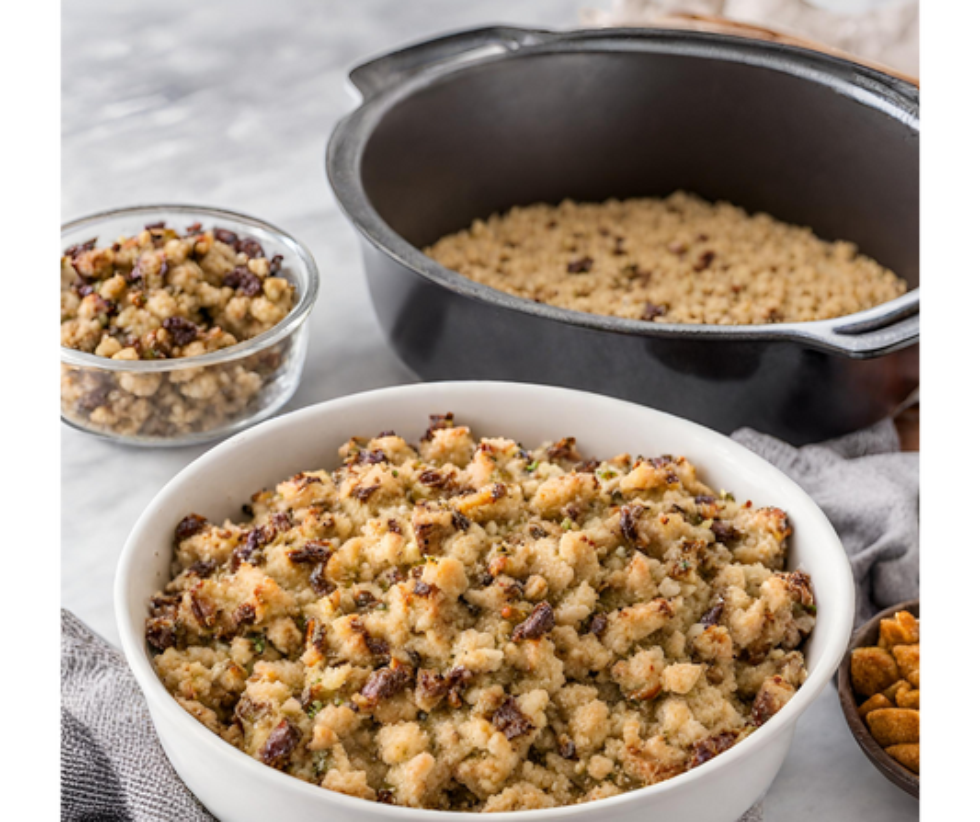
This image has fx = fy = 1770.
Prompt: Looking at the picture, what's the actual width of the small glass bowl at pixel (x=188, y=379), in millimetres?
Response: Approx. 114 millimetres.

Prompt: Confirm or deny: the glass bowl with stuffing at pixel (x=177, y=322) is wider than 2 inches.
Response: Yes.

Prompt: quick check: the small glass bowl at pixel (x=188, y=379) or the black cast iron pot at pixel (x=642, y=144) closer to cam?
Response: The small glass bowl.

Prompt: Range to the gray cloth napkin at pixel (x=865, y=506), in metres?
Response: Approx. 0.675 metres.

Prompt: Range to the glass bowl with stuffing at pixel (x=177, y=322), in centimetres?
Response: Approx. 68.5 centimetres.

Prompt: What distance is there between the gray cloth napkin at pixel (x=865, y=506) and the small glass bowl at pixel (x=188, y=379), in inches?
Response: Approx. 10.4 inches.

